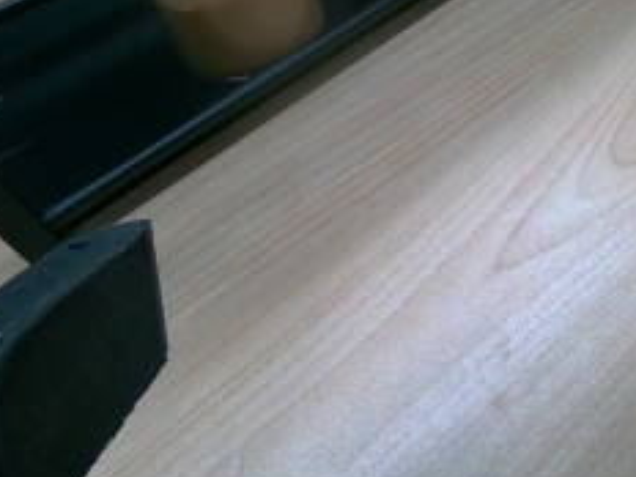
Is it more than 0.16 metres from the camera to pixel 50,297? No.
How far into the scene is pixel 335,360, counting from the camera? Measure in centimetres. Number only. 16.7
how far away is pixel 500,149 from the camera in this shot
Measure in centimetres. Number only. 20.1
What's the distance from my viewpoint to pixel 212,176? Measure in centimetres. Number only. 23.6
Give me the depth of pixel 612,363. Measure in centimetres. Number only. 14.4
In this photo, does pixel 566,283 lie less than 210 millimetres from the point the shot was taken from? Yes.
